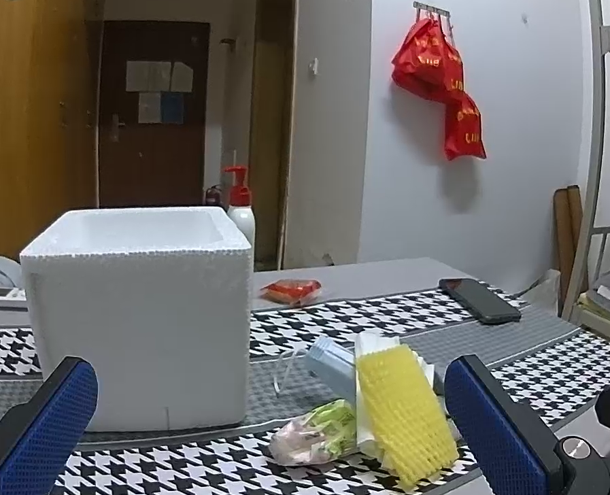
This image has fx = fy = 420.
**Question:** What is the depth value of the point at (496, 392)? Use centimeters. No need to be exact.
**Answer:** 9 centimeters.

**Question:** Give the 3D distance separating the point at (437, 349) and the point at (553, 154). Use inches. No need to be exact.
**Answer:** 84 inches.

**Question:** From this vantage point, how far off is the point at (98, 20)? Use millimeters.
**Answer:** 2931 millimeters.

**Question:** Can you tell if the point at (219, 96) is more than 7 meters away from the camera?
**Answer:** No.

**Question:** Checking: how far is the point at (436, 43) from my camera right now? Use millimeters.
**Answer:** 1480 millimeters.

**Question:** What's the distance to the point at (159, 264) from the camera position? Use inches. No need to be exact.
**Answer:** 11 inches.

